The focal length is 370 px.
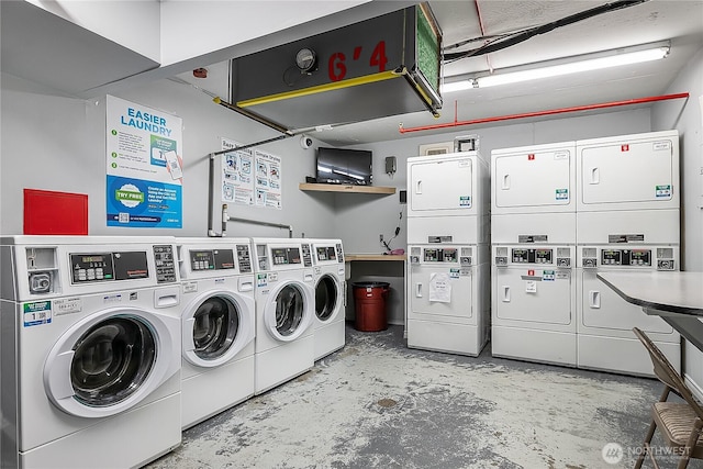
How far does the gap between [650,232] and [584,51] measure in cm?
172

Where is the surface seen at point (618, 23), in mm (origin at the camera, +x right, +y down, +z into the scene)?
(1792, -1413, 2496)

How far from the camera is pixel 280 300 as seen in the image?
3352mm

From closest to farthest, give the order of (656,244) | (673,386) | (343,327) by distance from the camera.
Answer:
(673,386) → (656,244) → (343,327)

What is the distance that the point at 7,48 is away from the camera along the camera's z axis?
1.96 m

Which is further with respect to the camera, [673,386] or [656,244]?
[656,244]

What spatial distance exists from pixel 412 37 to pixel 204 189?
2.44 metres

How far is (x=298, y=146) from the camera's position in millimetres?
4992

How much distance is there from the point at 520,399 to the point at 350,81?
2640mm

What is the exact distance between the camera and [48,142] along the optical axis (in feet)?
7.94

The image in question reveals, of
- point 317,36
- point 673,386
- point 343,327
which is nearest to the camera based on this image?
point 673,386

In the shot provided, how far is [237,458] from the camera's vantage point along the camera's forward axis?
6.95 feet

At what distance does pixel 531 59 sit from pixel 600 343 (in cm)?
264

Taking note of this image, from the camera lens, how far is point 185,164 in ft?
11.0

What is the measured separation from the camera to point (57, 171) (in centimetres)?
246

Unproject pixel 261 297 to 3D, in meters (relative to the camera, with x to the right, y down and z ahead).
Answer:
(-0.72, 0.50, 2.98)

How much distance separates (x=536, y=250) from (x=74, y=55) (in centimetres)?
398

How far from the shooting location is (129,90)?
287 cm

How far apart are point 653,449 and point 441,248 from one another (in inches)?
96.3

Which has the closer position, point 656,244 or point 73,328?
point 73,328

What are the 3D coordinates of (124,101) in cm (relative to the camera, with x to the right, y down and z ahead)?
(-173, -101, 284)

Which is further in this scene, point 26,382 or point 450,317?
point 450,317

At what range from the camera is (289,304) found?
3.48 metres
